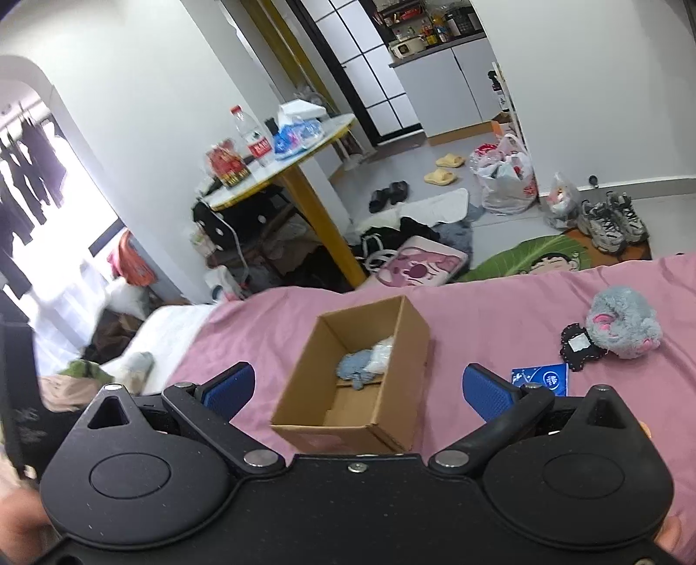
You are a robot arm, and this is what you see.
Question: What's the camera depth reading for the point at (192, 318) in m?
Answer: About 0.96 metres.

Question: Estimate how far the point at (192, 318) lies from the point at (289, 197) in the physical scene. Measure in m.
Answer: About 0.86 metres.

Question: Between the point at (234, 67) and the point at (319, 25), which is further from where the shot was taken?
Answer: The point at (319, 25).

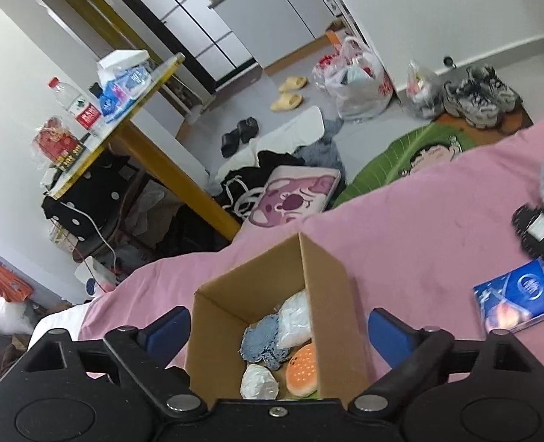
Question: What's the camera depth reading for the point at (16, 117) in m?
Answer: About 1.07 metres.

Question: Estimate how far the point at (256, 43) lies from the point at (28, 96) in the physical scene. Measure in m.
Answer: About 1.60 metres.

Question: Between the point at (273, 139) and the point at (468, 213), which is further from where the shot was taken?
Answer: The point at (273, 139).

